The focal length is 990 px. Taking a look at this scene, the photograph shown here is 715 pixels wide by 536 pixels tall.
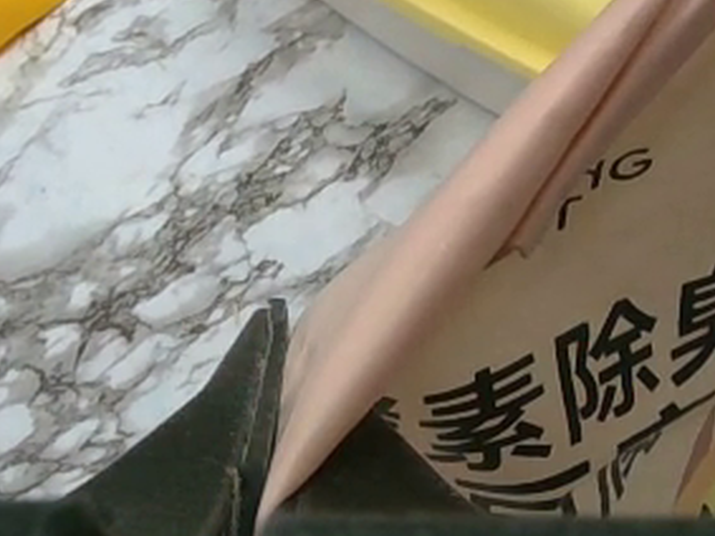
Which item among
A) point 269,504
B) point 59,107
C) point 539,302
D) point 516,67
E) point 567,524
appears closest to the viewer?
point 567,524

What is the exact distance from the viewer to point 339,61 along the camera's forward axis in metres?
0.518

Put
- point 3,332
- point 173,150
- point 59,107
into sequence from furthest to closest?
point 59,107 → point 173,150 → point 3,332

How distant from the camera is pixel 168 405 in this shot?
41.9 cm

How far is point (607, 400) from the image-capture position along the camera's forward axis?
0.522 ft

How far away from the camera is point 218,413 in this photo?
0.340 feet

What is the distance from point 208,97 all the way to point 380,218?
0.423ft

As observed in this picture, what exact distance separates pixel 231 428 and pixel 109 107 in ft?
1.499

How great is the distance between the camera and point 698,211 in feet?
0.478

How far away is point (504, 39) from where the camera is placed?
0.391 meters

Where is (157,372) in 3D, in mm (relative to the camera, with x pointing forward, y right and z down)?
(429, -86, 45)

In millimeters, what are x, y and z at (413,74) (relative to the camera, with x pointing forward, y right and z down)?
(504, 28, -99)

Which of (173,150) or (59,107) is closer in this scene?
(173,150)

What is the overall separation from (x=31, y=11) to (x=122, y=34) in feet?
0.200

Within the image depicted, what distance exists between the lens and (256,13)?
0.552 metres

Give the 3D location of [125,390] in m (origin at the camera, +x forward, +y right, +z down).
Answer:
(0.427, -0.100, 0.052)

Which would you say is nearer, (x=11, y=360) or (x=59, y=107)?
(x=11, y=360)

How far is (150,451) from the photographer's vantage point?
0.093 m

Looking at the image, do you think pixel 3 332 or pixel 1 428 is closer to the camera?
pixel 1 428

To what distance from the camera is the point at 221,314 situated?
441 millimetres

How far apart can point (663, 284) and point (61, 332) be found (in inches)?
13.77

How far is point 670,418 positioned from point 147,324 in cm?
31.2

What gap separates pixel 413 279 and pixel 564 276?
0.047 m
